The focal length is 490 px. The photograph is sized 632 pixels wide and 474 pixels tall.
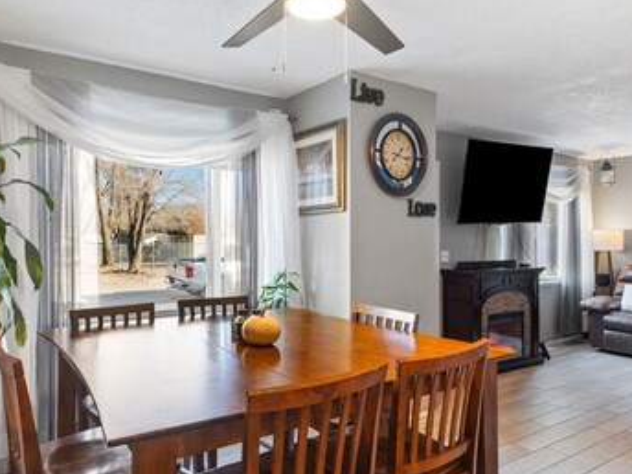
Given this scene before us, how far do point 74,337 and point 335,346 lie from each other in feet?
3.82

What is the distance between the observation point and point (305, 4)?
5.72ft

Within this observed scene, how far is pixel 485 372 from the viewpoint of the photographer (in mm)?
1737

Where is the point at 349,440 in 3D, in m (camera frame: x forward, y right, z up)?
(1.42, 0.09, -0.58)

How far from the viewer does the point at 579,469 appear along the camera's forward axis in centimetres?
299

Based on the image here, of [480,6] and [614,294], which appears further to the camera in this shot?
[614,294]

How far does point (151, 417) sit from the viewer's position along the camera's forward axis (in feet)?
3.89

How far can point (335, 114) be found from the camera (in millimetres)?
3581

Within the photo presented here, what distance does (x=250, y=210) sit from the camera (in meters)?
3.77

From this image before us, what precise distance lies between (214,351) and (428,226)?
99.4 inches

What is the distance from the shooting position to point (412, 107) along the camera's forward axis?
3.90 metres

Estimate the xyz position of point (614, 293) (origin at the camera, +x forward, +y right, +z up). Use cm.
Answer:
(681, 386, -74)

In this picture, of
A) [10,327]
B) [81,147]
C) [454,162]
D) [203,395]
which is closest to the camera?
[203,395]

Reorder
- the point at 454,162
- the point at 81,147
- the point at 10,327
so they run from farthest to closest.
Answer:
the point at 454,162 > the point at 81,147 > the point at 10,327

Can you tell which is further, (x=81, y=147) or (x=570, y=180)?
(x=570, y=180)

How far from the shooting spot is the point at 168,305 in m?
3.59

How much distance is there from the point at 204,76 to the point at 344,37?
1117 mm

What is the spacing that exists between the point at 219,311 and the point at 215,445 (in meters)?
1.93

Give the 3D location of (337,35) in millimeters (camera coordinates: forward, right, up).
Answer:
(2857, 108, 1163)

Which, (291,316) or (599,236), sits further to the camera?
(599,236)

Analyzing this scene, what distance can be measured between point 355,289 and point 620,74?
240cm

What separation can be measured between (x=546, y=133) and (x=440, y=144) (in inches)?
44.9

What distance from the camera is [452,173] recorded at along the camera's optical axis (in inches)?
219
